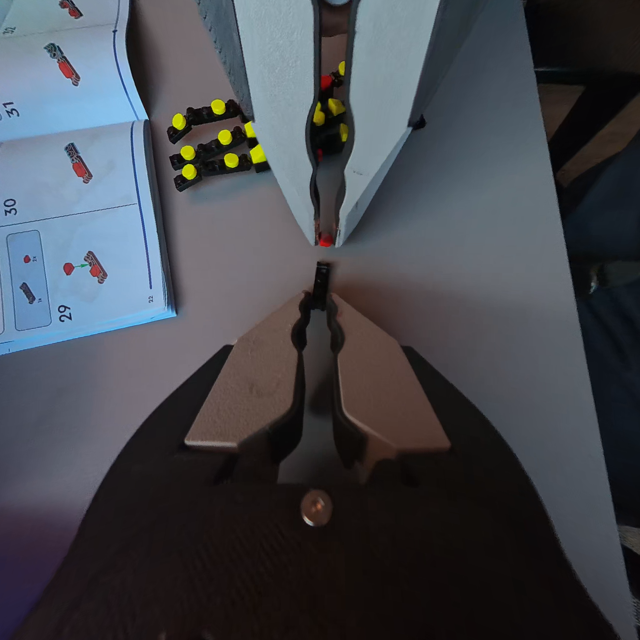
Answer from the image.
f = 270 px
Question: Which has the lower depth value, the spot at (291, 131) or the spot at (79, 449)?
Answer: spot at (291, 131)

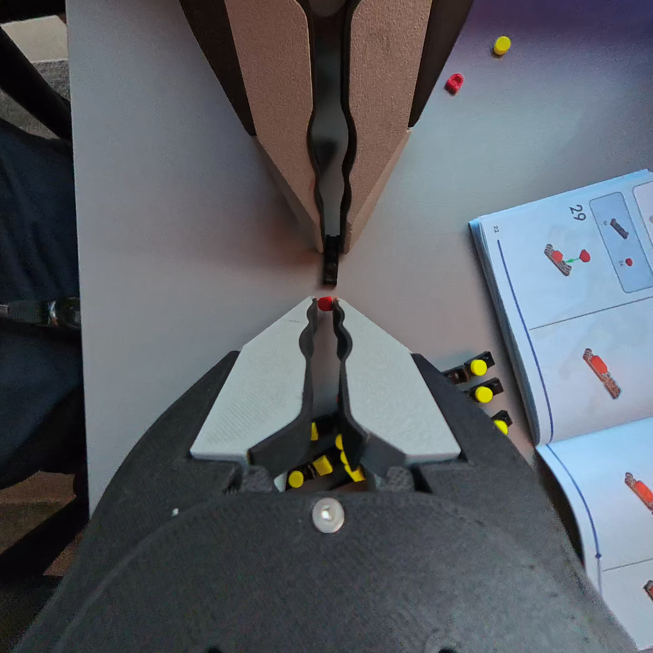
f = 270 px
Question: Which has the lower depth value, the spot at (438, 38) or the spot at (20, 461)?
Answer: spot at (438, 38)

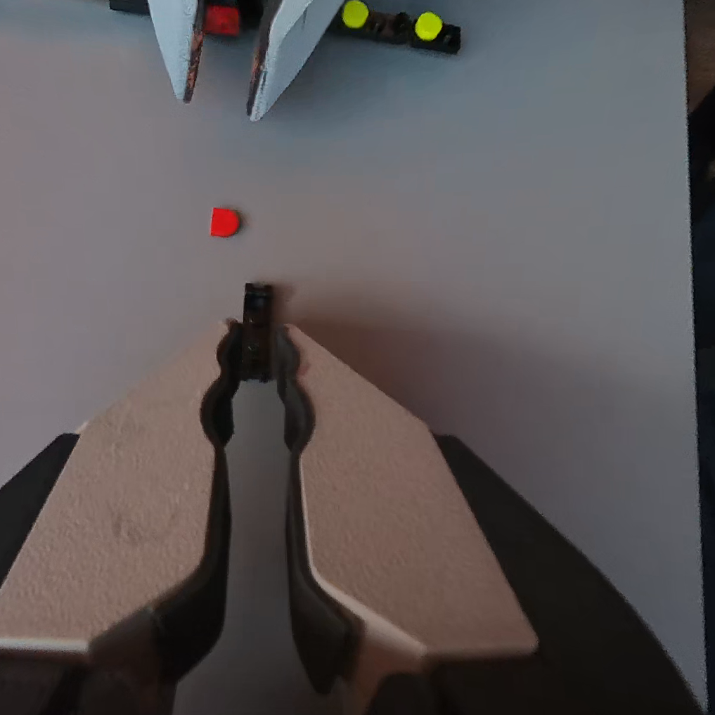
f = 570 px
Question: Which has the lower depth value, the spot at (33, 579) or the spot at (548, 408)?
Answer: spot at (33, 579)

